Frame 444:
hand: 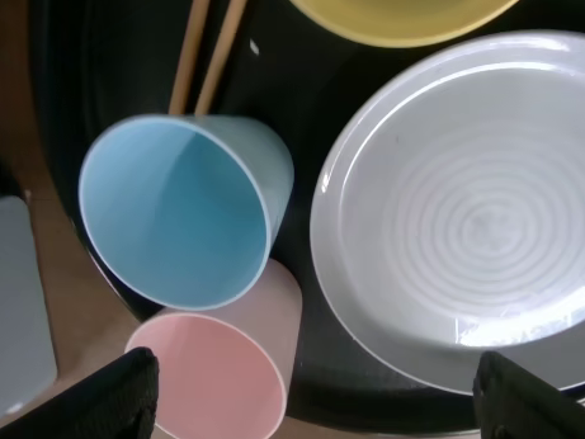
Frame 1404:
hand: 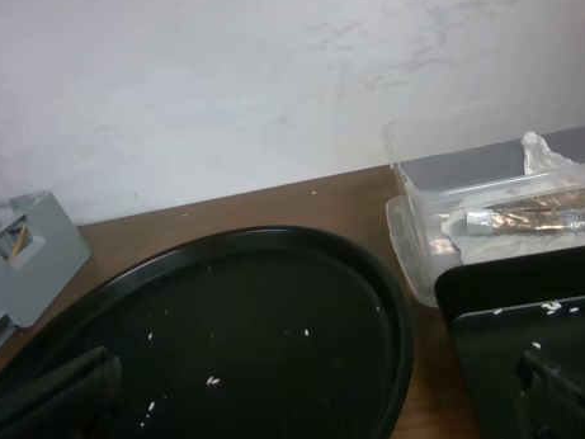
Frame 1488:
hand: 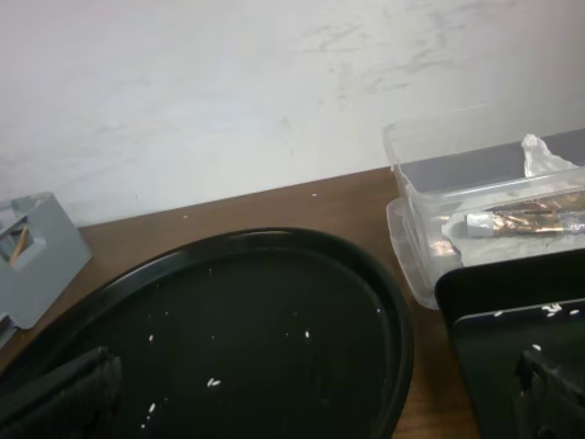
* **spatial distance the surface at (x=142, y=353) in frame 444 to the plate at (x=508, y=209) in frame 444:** 7.3 inches.
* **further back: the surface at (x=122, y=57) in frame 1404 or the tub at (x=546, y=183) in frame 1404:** The surface at (x=122, y=57) in frame 1404.
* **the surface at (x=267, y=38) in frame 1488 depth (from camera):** 21.3 inches.
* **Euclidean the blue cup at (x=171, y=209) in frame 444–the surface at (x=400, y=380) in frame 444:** 6.9 inches.
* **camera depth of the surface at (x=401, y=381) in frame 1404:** 10.3 inches.
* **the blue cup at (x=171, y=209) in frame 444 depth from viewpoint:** 7.9 inches.
